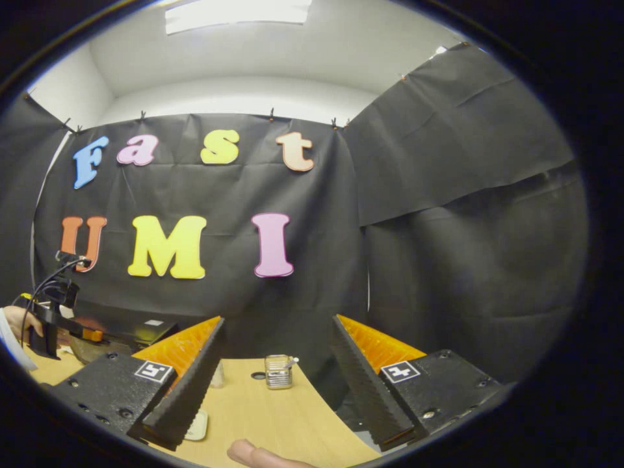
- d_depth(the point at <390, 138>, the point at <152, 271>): 7.8 inches.
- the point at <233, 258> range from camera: 32.0 inches.
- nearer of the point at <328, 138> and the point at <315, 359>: The point at <315, 359>.
